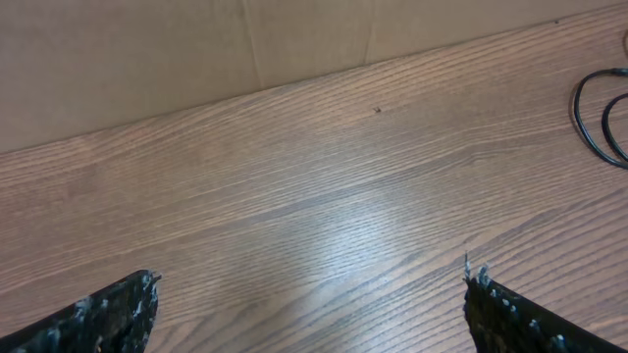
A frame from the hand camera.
* **sensor-to-point x=612, y=77 distance (mm):** 434
* **foreground pick, point x=569, y=28 vs point x=78, y=79:** point x=78, y=79
* **point x=503, y=42 z distance from camera (mm):** 455
* **range point x=292, y=164 to point x=78, y=79 (mm):** 243
* **point x=46, y=51 range from camera (mm):** 293
* **point x=569, y=28–point x=254, y=36 distance (mm):** 460
